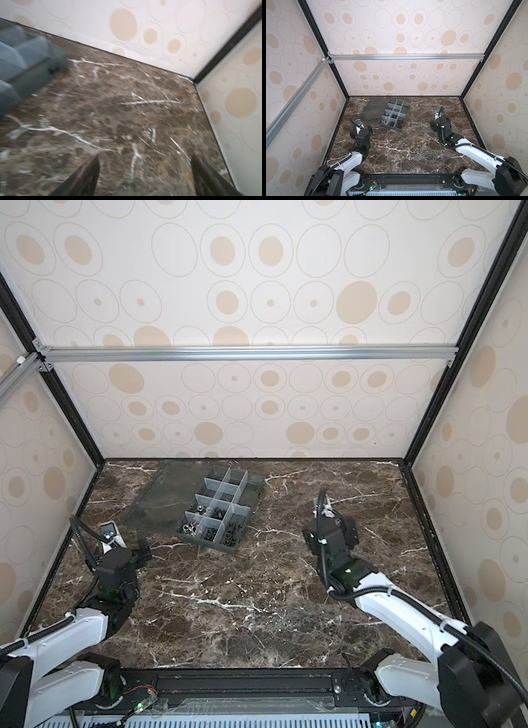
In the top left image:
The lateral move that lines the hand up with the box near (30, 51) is 28.9 centimetres to the left.
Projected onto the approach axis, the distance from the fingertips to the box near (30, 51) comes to 23.0 centimetres.
